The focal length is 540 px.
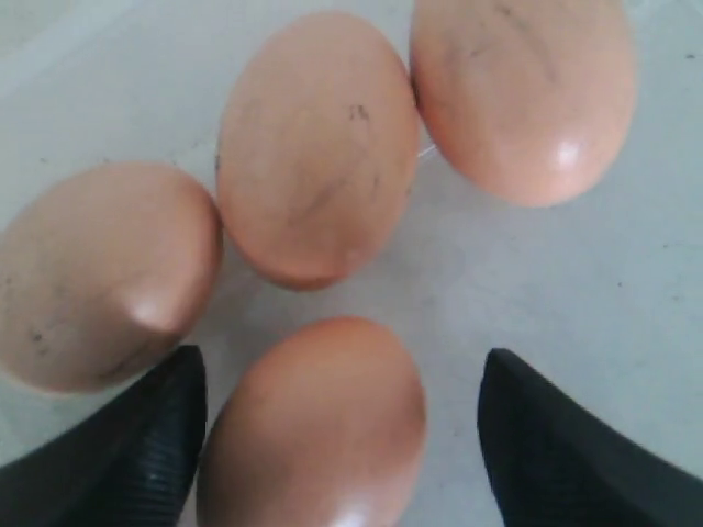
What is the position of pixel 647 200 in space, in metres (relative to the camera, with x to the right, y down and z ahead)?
(0.075, -0.010, 0.137)

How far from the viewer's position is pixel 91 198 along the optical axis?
10.1 cm

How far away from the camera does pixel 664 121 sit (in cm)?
13.8

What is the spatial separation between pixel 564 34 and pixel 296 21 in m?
0.050

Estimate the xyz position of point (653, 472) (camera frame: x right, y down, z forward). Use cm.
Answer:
(4.0, 3.1, 7.3)

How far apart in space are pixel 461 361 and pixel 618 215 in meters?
0.054

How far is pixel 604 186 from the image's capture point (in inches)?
5.43

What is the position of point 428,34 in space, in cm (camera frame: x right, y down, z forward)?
(1.5, -3.9, 10.3)

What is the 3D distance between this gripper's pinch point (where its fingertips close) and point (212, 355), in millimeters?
41

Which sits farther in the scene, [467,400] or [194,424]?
[467,400]

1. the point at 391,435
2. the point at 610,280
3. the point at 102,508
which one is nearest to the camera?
the point at 102,508

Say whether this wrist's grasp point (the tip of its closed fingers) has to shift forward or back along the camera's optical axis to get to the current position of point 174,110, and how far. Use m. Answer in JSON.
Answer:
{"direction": "forward", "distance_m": 0.026}

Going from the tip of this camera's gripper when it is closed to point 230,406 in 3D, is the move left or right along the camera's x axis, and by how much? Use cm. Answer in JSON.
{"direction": "left", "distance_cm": 2.2}

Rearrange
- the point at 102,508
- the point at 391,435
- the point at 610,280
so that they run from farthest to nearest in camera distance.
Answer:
the point at 610,280 > the point at 391,435 > the point at 102,508

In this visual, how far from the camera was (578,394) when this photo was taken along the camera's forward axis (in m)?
0.135

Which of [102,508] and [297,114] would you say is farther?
[297,114]

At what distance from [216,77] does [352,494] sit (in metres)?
0.108

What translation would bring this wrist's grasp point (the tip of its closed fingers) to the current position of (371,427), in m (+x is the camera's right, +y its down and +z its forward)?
(0.004, 0.000, -0.026)

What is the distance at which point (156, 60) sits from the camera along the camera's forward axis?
147 mm

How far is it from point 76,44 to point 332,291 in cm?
9.7

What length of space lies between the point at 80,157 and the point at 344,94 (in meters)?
0.087

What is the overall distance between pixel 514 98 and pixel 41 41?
0.423ft

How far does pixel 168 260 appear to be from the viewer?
10.3 centimetres

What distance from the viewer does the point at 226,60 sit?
14.6cm

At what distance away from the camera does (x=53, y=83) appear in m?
0.148

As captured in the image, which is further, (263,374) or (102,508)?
(263,374)

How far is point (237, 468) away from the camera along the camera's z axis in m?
0.093
